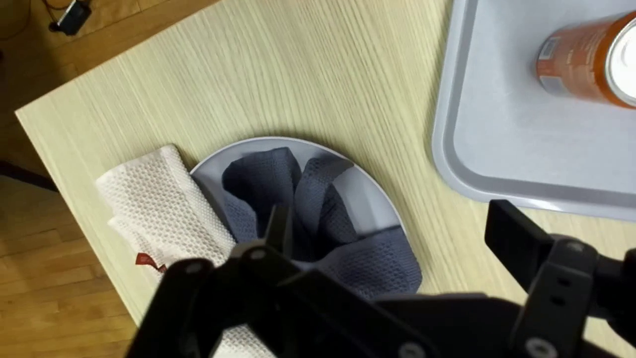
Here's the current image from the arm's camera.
**Question:** Estimate the camera's range to the round grey plate at pixel x=368, y=201.
(A) 5cm
(B) 36cm
(C) 10cm
(D) 19cm
**Answer:** B

**Question:** Estimate how far from the lens the dark blue cloth at pixel x=268, y=179 is.
(A) 13cm
(B) 8cm
(C) 21cm
(D) 36cm
**Answer:** D

**Question:** Say which is nearer to the lens: the surface at x=48, y=339 or the cream cloth at pixel x=163, y=209.
(A) the cream cloth at pixel x=163, y=209
(B) the surface at x=48, y=339
**Answer:** A

**Question:** Could you figure out which of the surface at x=30, y=96 and the surface at x=314, y=151 is farther away?
(A) the surface at x=314, y=151
(B) the surface at x=30, y=96
**Answer:** B

**Question:** The surface at x=388, y=146 is how far from the camera?
(A) 50cm
(B) 74cm
(C) 34cm
**Answer:** C

**Question:** Compare the depth of the surface at x=386, y=122 and the surface at x=65, y=340. Which is farther?
(A) the surface at x=65, y=340
(B) the surface at x=386, y=122
**Answer:** A

**Question:** At what distance from the camera does the surface at x=343, y=224 appear?
(A) 17cm
(B) 36cm
**Answer:** B

